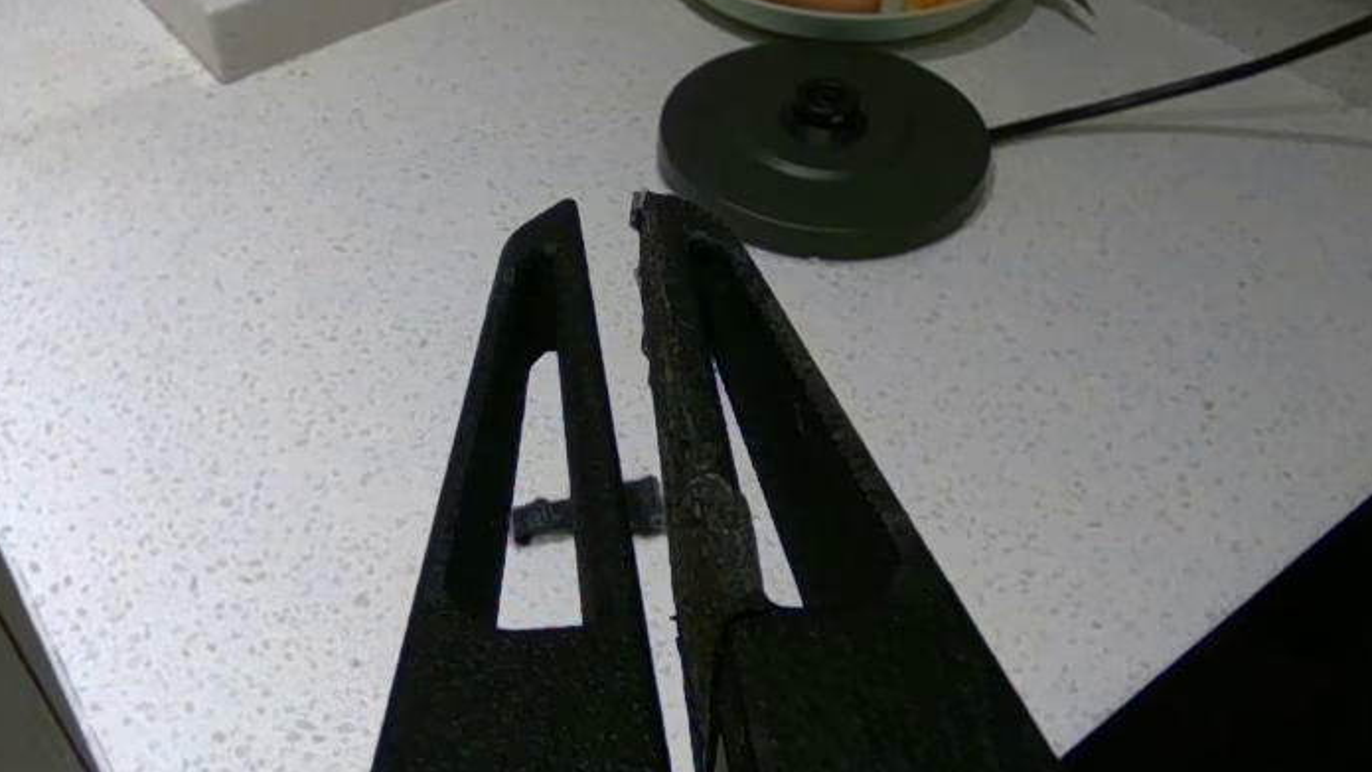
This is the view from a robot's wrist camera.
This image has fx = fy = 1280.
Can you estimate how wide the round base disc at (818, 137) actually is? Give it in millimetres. Around 138 millimetres across.
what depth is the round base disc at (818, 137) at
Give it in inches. The round base disc at (818, 137) sits about 21.6 inches away.
